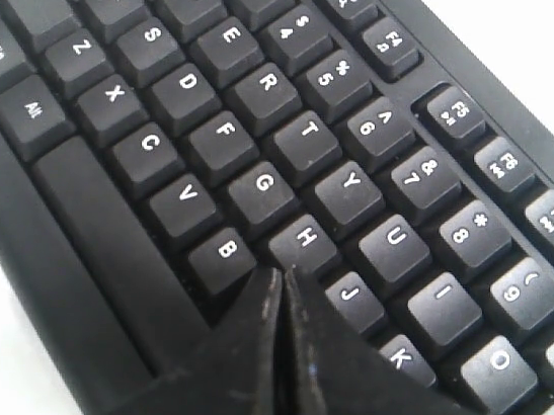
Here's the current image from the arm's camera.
The camera depth at point (307, 326) is 8.7 cm.
Looking through the camera, point (216, 50) is about 14.4 cm away.
The keys seen at (256, 119) lie at roughly 13.9 cm from the camera.
Out of point (399, 345) and point (441, 7), the one further from the camera is point (441, 7).
The camera is separated from point (377, 280) by 12.8 cm.
